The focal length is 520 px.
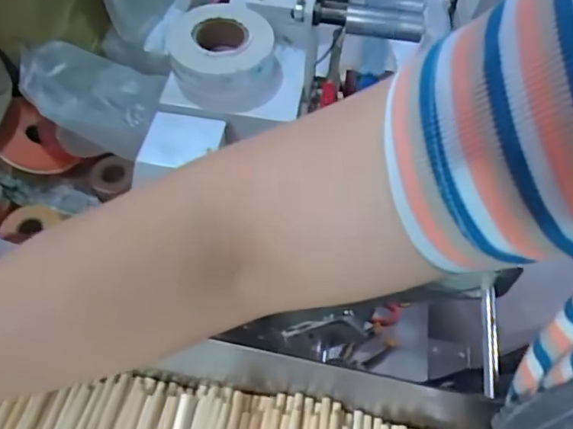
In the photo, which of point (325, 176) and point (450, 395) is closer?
point (325, 176)

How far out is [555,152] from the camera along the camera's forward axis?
14.8 cm

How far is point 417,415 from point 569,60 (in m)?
0.20

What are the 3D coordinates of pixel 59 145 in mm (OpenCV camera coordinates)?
(-741, -224, 1710)

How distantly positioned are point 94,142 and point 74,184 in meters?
0.18

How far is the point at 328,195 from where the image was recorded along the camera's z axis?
206 mm

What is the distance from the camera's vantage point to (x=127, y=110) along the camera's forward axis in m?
1.78

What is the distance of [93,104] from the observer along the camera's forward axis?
5.670 ft

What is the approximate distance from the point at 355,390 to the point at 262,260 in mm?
110

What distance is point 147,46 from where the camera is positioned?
1551 millimetres

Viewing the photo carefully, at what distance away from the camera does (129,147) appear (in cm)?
169.7

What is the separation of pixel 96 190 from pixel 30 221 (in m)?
0.23

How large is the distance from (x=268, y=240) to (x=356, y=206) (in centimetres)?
3.9

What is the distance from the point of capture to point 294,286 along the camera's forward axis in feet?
0.73

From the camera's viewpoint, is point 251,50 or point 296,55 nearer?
point 251,50

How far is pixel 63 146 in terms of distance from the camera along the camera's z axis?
1.71 meters

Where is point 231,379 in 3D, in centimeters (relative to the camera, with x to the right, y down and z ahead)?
(-3.1, 9.3, 29.6)

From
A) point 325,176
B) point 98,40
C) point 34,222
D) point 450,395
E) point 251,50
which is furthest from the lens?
point 98,40

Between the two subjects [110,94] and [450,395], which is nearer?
[450,395]

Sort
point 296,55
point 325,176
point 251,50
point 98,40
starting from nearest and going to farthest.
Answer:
1. point 325,176
2. point 251,50
3. point 296,55
4. point 98,40

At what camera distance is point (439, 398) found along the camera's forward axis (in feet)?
0.89

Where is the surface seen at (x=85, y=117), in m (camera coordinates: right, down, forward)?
(-0.666, -0.320, 1.734)

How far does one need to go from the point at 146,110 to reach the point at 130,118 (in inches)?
2.28
